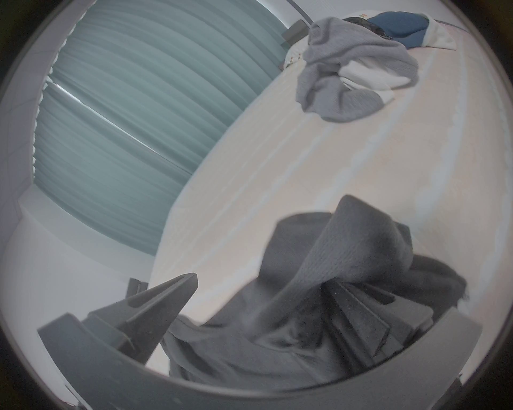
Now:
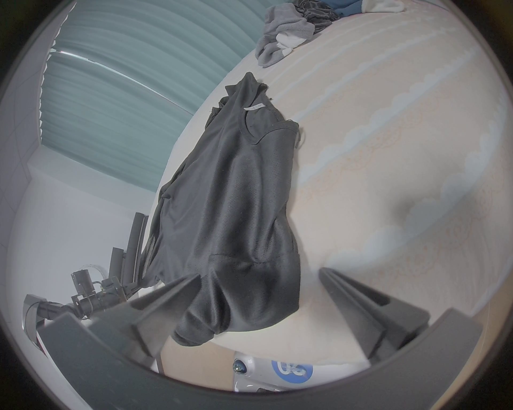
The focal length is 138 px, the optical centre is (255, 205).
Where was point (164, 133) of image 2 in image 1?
[158, 193]
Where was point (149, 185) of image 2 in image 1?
[144, 247]
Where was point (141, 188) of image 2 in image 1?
[135, 248]
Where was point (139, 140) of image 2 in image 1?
[132, 199]
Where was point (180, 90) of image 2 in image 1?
[174, 146]
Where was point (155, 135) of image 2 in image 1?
[148, 194]
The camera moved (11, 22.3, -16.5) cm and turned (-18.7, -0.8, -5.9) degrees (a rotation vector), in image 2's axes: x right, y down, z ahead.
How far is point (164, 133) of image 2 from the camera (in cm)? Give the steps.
Same point in image 1: (158, 193)
Lens distortion: too large to triangulate
Depth ≈ 139.4 cm
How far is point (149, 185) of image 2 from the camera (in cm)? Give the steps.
Same point in image 1: (144, 247)
Lens distortion: too large to triangulate
Depth ≈ 203.0 cm
